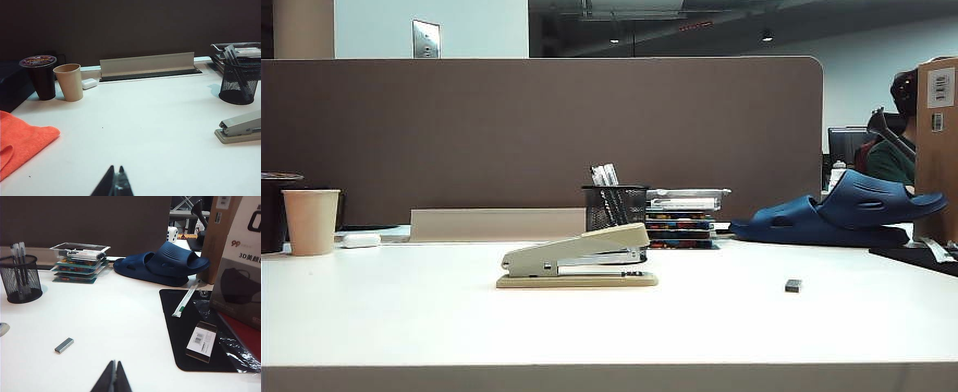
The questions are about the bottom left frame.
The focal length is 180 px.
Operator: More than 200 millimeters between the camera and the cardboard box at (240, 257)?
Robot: Yes.
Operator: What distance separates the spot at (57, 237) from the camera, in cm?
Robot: 73.5 centimeters.
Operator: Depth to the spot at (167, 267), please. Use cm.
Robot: 55.5 centimeters.
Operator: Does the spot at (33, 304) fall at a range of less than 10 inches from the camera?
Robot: No.
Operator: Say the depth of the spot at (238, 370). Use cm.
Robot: 29.3 centimeters.
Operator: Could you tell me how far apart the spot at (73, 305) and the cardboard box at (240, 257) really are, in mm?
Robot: 386 millimeters.
